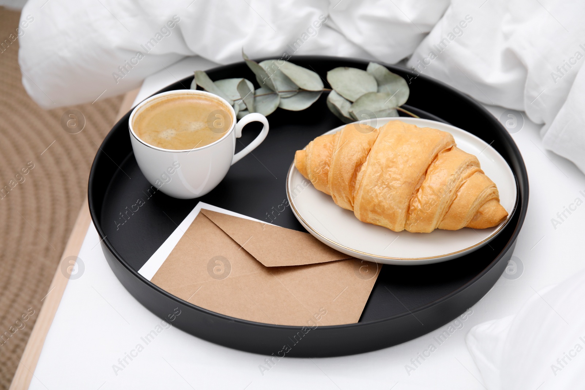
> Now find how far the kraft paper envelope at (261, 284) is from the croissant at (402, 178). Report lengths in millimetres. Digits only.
128
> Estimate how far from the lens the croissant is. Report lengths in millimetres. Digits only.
507
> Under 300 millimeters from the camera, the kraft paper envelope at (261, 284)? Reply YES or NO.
NO
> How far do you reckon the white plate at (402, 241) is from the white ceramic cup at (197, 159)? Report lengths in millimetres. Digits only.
168
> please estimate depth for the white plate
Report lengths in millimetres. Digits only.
528
